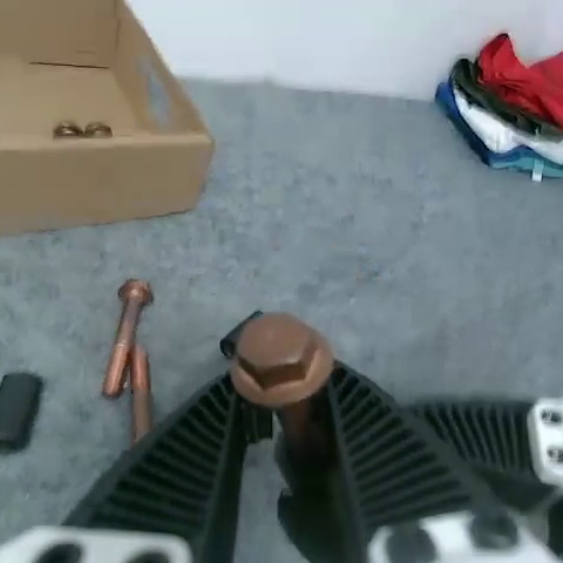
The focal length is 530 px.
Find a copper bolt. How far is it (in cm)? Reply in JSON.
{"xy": [136, 293], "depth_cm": 31.8}
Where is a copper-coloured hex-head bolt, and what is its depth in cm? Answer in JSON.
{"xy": [66, 129], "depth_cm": 37.8}
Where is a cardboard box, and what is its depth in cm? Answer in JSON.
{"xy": [32, 65], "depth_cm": 42.9}
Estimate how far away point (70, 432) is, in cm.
26.8
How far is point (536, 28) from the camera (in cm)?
68.5
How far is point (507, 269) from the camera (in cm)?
50.8
